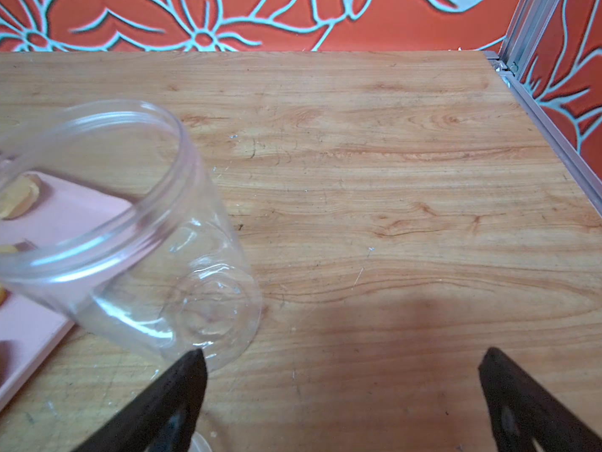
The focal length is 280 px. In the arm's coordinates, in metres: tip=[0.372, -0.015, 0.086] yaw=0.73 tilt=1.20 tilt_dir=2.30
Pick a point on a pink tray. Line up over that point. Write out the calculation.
Pink tray: at (24, 330)
Where the gripper would land: (345, 406)
Offset right in the image: about -0.186 m
Offset up in the image: about 0.032 m
Image right, in the arm's axes = (cos(yaw), sin(yaw)) = (cos(0.73), sin(0.73)) = (0.745, 0.667)
Image up, in the arm's axes = (-sin(yaw), cos(yaw)) = (-0.667, 0.745)
Move = offset right * image right + offset up * image up = -0.186 * (0.745, 0.667) + 0.032 * (-0.667, 0.745) = (-0.160, -0.100) m
Goal = tip + move = (0.372, -0.015) + (-0.160, -0.100) = (0.212, -0.115) m
Length of the move = sqrt((-0.160)^2 + (-0.100)^2) = 0.189 m
Lined up before moving (within 0.02 m)? 0.189 >= 0.02, so no
